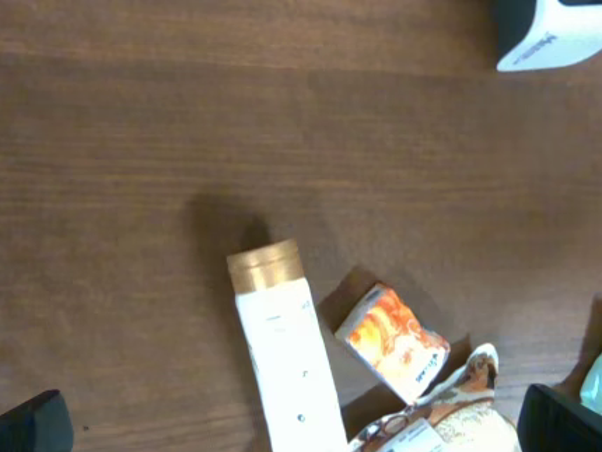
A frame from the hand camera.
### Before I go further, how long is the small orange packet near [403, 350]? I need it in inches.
3.1 in.

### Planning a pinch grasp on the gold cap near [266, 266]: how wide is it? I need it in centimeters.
2.5 cm.

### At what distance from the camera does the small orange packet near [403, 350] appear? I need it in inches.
12.8 in.

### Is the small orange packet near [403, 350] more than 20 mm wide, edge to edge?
Yep.

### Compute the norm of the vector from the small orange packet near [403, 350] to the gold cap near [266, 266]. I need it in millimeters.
121 mm.

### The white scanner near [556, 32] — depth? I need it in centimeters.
31.7 cm.

